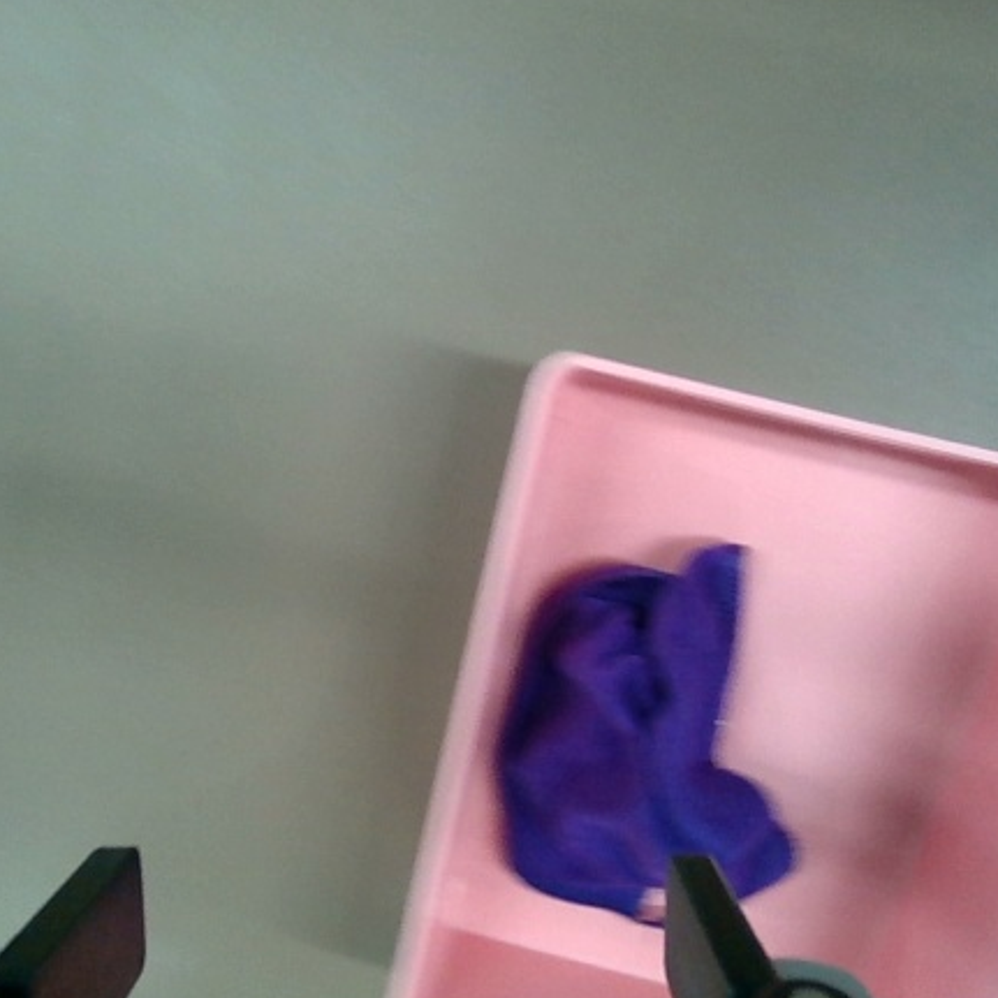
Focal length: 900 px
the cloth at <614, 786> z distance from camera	15.4 inches
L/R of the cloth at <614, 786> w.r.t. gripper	right
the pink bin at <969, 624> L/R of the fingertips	right
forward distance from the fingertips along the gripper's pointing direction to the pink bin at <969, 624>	9.7 inches
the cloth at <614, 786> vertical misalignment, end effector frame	down: 2.8 inches
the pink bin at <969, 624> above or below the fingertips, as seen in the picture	above
